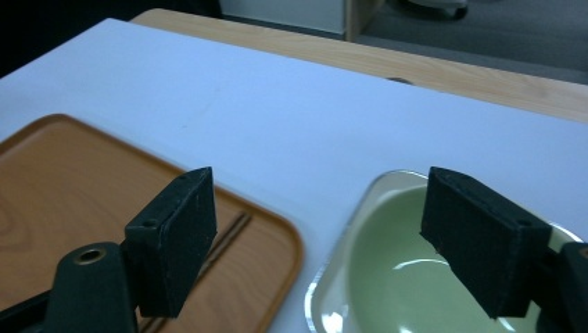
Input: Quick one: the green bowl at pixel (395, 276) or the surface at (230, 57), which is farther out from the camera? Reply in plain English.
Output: Comparing how far the surface at (230, 57) and the green bowl at pixel (395, 276) are from the camera, the farther is the surface at (230, 57).
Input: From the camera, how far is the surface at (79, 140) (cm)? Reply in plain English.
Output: Relative to the camera, the surface at (79, 140) sits at a depth of 34.6 centimetres.
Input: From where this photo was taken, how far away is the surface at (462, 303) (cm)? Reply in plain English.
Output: The camera sees the surface at (462, 303) at a depth of 19.2 centimetres.
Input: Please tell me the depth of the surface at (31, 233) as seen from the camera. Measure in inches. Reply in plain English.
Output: From where the picture was taken, the surface at (31, 233) is about 10.7 inches away.
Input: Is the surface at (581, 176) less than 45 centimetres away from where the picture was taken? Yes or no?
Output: Yes
